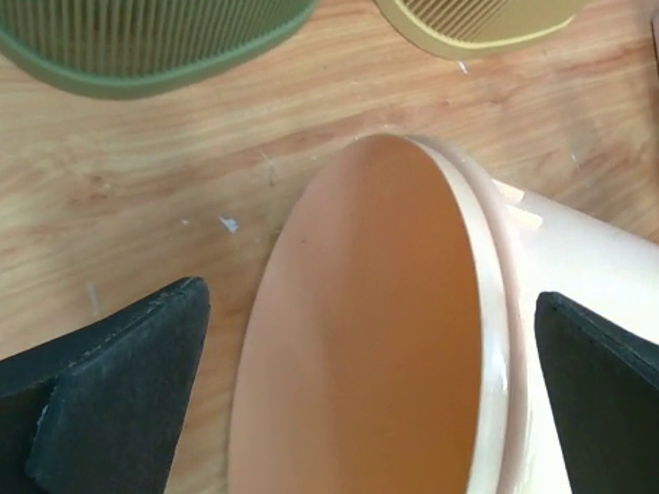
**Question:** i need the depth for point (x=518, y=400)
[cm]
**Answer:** 15.5 centimetres

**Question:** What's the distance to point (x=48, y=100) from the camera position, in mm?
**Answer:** 352 millimetres

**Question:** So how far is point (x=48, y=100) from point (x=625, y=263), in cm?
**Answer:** 33.2 centimetres

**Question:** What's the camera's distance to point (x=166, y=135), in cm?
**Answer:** 37.5 centimetres

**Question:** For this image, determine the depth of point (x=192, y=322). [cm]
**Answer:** 14.2 centimetres

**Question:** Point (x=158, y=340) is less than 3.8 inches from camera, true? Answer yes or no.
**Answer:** no

